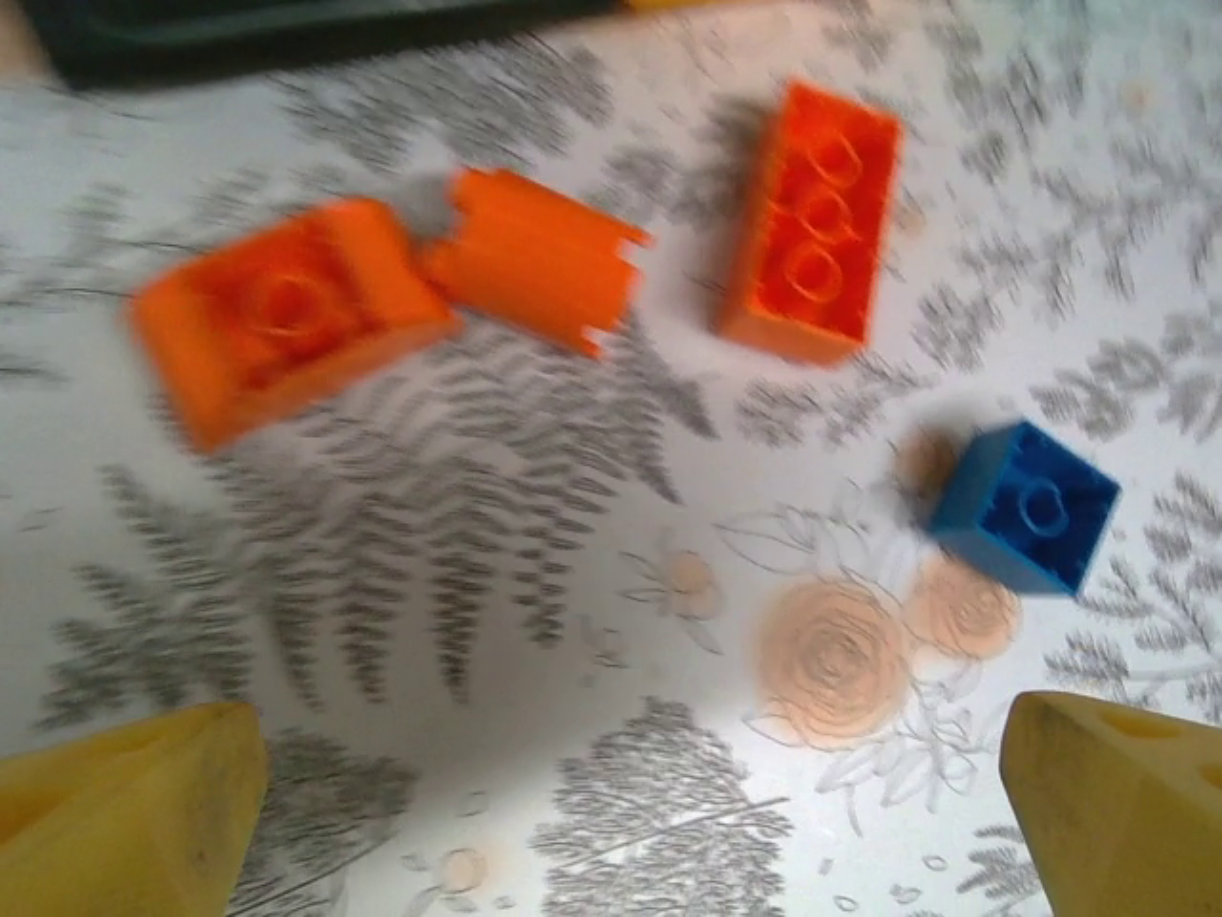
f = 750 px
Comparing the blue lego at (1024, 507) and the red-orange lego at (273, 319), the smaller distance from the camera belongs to the red-orange lego.
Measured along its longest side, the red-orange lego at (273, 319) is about 6 centimeters.
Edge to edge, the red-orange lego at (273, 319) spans 3 centimeters.
